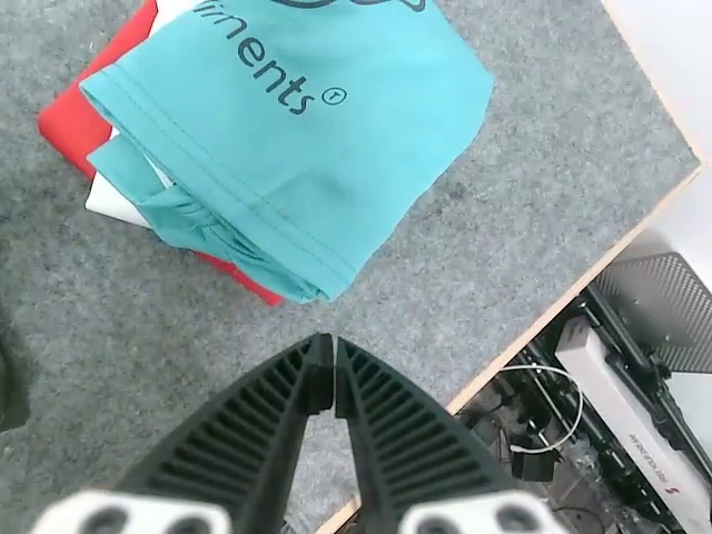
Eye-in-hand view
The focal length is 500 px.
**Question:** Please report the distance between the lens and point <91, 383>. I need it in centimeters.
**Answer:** Looks like 25.2 centimeters.

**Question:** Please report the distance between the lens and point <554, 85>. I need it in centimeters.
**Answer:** Looks like 36.0 centimeters.

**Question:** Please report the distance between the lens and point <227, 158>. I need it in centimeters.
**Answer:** Looks like 22.0 centimeters.

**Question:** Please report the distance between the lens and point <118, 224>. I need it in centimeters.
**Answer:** Looks like 26.4 centimeters.

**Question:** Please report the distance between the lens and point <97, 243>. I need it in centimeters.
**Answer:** Looks like 26.1 centimeters.

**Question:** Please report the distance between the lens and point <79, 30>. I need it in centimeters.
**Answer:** Looks like 26.7 centimeters.

